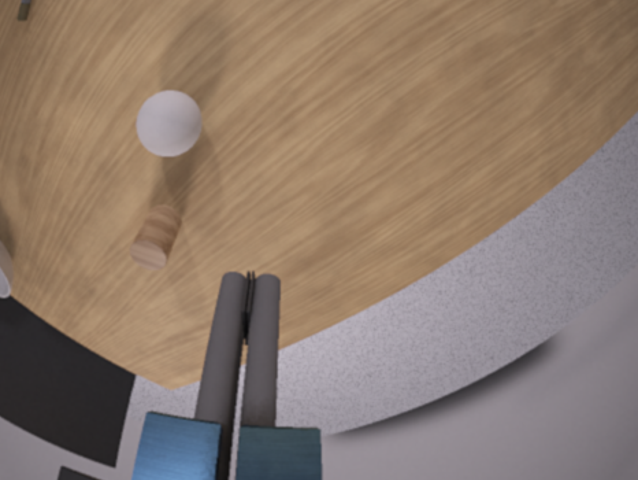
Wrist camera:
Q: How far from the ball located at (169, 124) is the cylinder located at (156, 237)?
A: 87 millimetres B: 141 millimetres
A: A
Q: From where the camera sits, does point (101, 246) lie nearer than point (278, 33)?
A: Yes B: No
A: B
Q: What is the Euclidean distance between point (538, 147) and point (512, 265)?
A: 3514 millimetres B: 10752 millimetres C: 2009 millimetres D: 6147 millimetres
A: C
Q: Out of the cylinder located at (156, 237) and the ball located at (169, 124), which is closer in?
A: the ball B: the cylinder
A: A
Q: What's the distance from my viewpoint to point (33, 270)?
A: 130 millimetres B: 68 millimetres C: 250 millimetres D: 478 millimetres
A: C
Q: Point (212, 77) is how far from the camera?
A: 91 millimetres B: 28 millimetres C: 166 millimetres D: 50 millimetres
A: C
